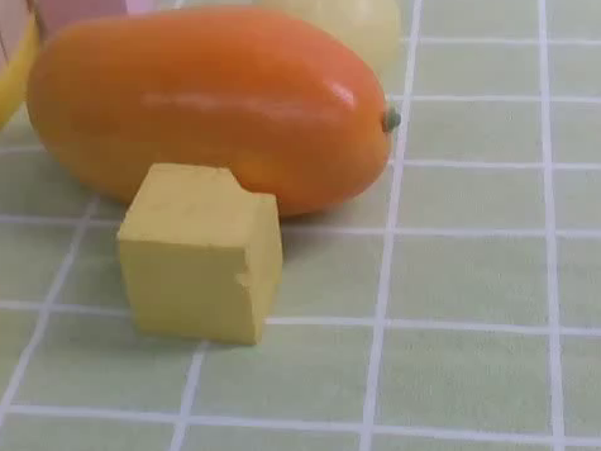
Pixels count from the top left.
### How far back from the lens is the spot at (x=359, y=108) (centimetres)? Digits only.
33.1

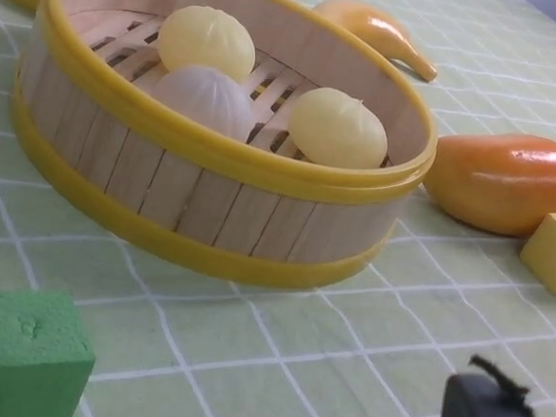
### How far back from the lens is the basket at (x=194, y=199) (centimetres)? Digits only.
37.8

